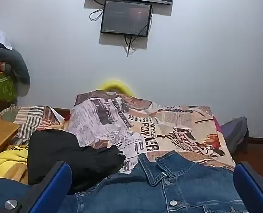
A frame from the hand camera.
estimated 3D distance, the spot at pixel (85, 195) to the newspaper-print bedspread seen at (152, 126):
518 millimetres.
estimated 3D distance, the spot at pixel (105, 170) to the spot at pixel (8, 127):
629 millimetres.
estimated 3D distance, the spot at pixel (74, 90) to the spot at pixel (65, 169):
1716 millimetres.
